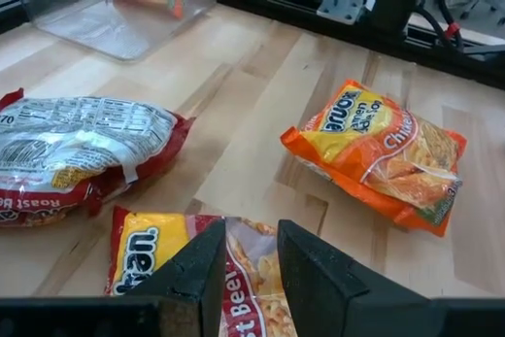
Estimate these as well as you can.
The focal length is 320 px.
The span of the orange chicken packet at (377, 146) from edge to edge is 10.8 centimetres.
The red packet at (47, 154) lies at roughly 17.0 centimetres from the camera.
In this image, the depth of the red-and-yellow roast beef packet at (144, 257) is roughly 15.0 centimetres.
